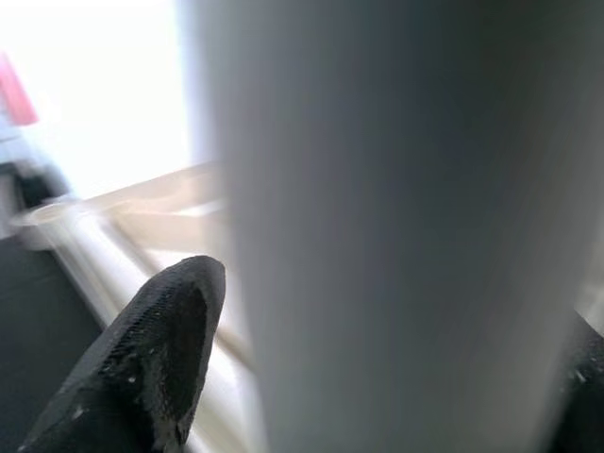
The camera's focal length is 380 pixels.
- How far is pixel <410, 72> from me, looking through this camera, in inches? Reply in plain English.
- Along the camera's viewing axis, pixel <410, 72> is 3.6 in out.
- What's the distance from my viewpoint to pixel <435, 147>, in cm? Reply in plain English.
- Pixel <435, 147> sits 9.1 cm from the camera.
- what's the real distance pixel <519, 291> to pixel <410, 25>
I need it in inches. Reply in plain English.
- Pixel <519, 291> and pixel <410, 25> are 2.9 in apart.
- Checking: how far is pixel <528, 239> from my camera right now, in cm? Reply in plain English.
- Pixel <528, 239> has a depth from the camera of 10.3 cm.
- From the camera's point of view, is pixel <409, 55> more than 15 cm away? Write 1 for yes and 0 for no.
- 0
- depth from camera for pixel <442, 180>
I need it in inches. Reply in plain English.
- Along the camera's viewing axis, pixel <442, 180> is 3.6 in out.
